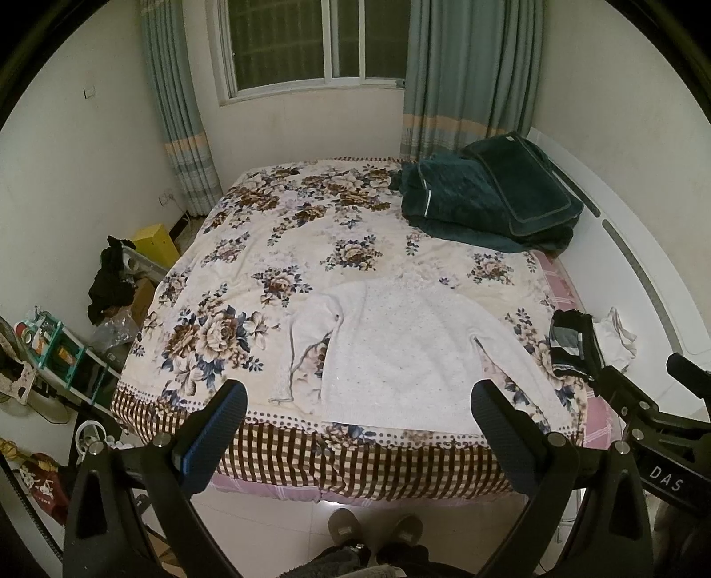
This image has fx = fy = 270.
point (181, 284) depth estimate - 102.3cm
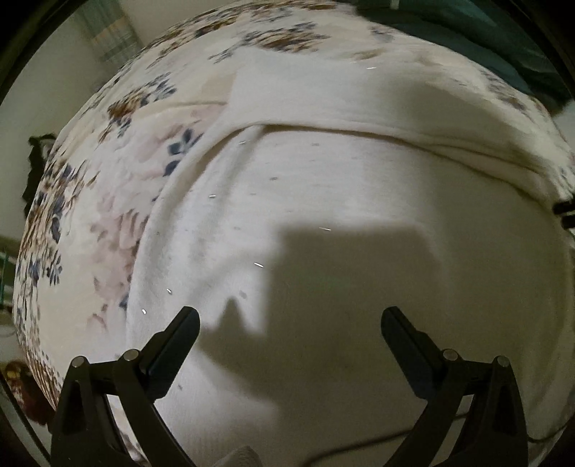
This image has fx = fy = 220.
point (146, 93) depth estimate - 28.9cm
